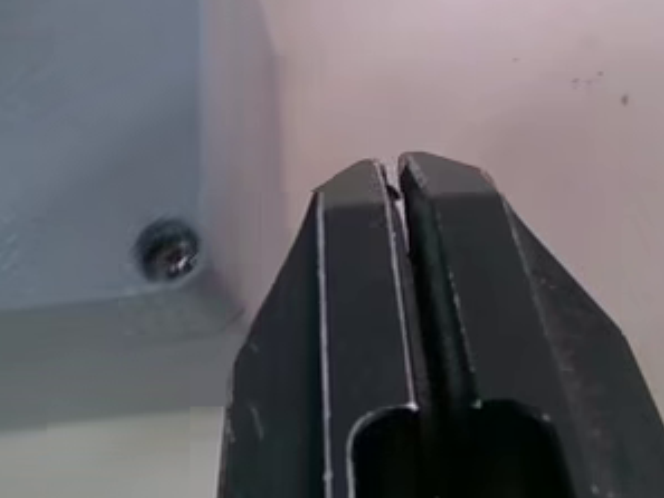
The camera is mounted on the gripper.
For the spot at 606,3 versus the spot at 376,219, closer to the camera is the spot at 376,219.
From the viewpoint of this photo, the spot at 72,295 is 10 cm away.
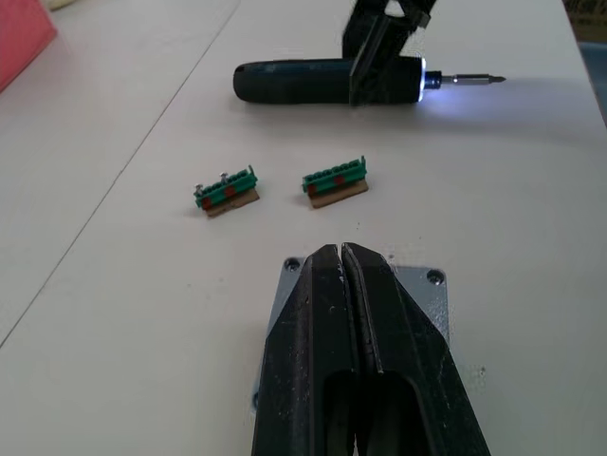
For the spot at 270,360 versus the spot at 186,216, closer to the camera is the spot at 270,360.
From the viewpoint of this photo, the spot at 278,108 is 35 cm away.
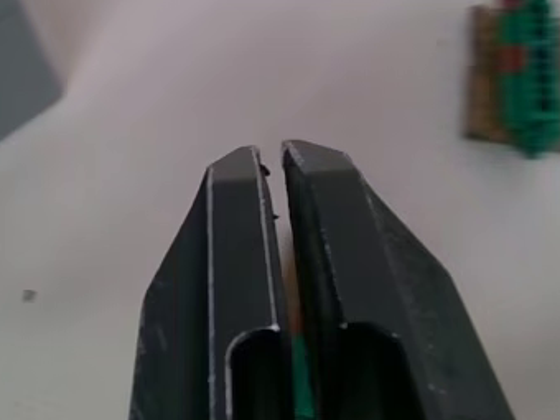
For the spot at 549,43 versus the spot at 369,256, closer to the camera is the spot at 369,256.
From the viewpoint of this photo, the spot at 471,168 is 16 cm away.
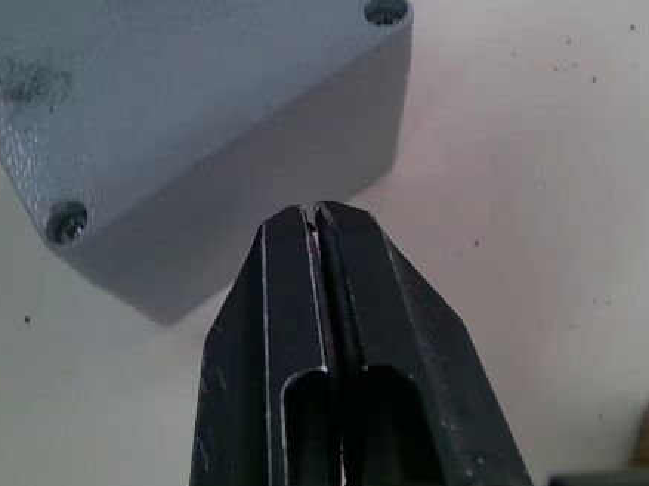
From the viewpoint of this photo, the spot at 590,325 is 13 cm away.
